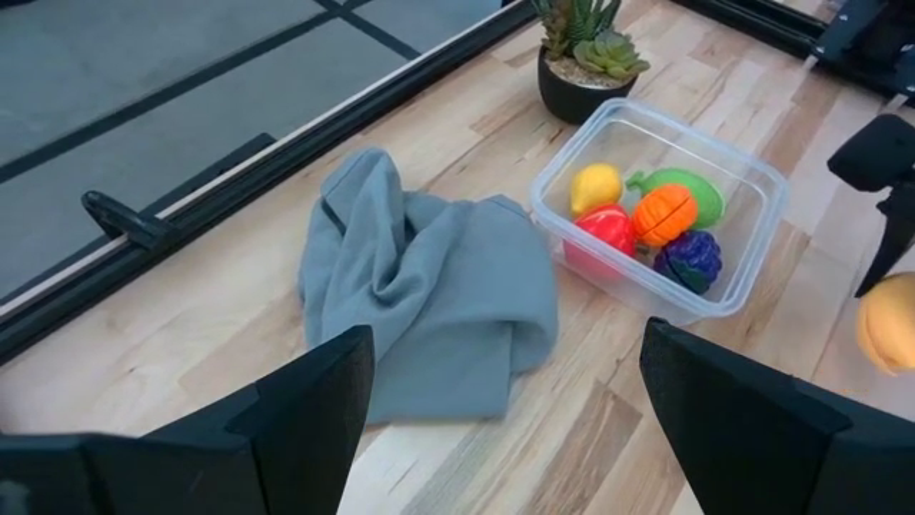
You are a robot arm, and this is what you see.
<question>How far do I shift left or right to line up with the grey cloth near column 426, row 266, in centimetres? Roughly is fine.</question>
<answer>Left: 3 centimetres.</answer>
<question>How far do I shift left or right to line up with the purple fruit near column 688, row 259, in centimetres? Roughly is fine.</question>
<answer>Right: 16 centimetres.</answer>
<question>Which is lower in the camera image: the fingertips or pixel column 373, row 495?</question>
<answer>Pixel column 373, row 495.</answer>
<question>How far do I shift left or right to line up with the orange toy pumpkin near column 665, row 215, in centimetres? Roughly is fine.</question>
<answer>Right: 15 centimetres.</answer>
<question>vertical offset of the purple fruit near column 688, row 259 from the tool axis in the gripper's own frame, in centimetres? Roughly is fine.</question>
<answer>Down: 6 centimetres.</answer>
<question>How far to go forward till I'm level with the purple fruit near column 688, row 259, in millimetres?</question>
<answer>236 millimetres.</answer>
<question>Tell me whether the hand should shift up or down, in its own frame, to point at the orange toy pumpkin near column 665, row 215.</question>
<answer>Down.</answer>
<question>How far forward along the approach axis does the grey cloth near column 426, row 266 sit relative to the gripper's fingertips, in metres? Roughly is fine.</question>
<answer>0.19 metres.</answer>
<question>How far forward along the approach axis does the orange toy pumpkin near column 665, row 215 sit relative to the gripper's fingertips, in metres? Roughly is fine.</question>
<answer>0.25 metres.</answer>
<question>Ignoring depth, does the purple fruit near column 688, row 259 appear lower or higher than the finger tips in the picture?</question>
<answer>Higher.</answer>
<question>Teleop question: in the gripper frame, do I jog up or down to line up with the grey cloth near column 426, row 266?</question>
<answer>Down.</answer>
